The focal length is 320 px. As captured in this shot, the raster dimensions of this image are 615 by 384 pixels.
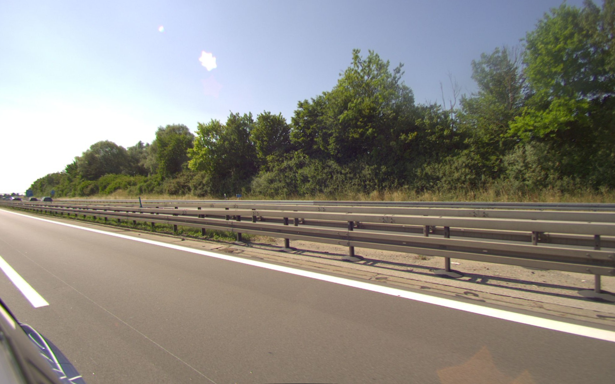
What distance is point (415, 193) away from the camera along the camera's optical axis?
2405 cm

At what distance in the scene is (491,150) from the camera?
2208 centimetres

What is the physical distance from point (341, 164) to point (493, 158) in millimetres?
12457

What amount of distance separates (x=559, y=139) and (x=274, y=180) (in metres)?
24.4

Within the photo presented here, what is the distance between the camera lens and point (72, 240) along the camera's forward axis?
1180 centimetres

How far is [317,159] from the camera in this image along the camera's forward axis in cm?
3193

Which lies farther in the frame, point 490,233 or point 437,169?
point 437,169

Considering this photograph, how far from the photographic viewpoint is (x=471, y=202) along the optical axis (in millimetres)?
20875

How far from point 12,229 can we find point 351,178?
74.1ft

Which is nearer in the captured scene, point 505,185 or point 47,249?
point 47,249

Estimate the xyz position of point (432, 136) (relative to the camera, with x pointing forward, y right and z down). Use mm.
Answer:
(25264, 10254, -4213)

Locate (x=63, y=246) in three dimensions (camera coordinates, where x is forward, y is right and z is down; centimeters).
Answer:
(1030, -771, 173)

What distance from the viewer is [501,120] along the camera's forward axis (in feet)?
74.4

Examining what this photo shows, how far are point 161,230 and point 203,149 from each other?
33.6 m

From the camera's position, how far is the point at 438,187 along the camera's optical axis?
76.1 ft

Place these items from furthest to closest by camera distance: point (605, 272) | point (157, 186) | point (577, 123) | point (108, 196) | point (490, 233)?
point (108, 196)
point (157, 186)
point (577, 123)
point (490, 233)
point (605, 272)

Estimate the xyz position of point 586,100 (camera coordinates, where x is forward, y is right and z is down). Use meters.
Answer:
(17.21, 15.31, -4.73)

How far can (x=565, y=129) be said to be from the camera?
60.1ft

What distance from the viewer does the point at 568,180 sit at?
18045mm

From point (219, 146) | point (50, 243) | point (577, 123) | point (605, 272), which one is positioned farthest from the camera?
point (219, 146)

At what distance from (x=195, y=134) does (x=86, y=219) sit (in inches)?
947

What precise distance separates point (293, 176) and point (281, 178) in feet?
4.87

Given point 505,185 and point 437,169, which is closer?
point 505,185
